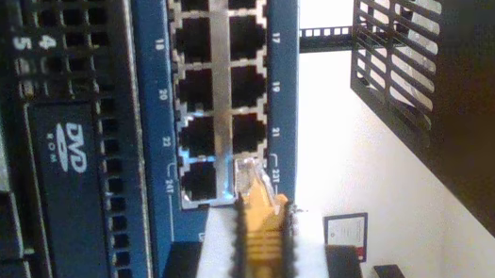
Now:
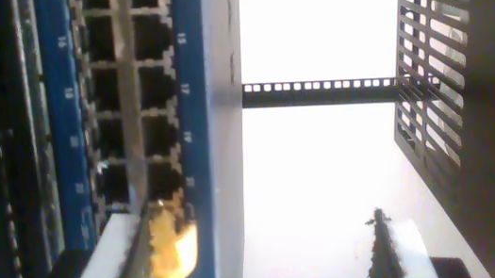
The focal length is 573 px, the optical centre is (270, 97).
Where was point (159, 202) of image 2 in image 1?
[243, 152]
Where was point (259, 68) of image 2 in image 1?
hidden
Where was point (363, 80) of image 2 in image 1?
[306, 30]
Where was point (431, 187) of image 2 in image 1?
[396, 130]
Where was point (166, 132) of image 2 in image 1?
[254, 82]
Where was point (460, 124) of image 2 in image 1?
[432, 70]
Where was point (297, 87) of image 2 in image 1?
hidden
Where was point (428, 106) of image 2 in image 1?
[393, 53]
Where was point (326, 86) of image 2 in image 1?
hidden
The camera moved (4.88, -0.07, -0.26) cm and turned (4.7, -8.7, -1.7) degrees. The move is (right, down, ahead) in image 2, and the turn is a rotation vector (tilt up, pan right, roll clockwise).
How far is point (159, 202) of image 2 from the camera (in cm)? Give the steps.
Match in image 1: (243, 152)
Lens distortion: small
Corrected for the turn = (243, 152) rotated by (-4.7, 8.7, 1.7) degrees = (328, 201)
Parallax in x = 328 - 159 = 169 px
Pixels from centre = 328 - 270 = 58 px
Depth = (focal length * move right - pixels from centre * move ahead) / parallax = (573 * 4.88 - 58 * (-0.26)) / 169 = (2796.24 - (-15.08)) / 169 = 2811.32 / 169 = 16.6 cm
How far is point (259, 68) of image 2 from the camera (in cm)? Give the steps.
Match in image 1: hidden, so can't triangulate
Depth by eye ~ 99.4 cm
